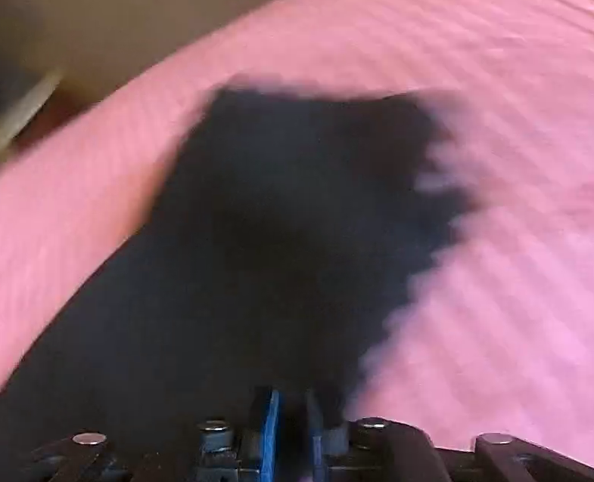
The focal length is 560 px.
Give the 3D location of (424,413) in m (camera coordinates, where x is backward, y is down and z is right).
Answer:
(-0.172, 0.054, 0.041)

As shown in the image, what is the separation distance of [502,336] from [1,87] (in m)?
2.15

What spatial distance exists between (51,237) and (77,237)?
38mm

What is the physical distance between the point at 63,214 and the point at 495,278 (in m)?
0.32

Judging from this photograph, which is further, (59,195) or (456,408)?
(59,195)

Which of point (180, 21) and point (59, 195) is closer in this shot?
point (59, 195)

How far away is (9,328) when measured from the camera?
33.4 centimetres

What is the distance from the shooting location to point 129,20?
5.864ft

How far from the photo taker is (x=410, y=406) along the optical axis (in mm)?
176

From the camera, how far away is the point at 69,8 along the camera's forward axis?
172.8 centimetres

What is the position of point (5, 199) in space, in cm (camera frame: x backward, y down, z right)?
(-50.4, -4.4, -28.2)

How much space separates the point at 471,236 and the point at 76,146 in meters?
0.40

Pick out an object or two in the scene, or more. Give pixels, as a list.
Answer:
- pants (286, 216)

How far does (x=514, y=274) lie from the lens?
0.631 feet

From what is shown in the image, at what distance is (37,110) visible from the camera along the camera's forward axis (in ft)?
5.82

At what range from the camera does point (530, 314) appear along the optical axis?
179 mm

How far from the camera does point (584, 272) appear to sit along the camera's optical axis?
0.18 metres

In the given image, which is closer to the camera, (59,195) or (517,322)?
(517,322)
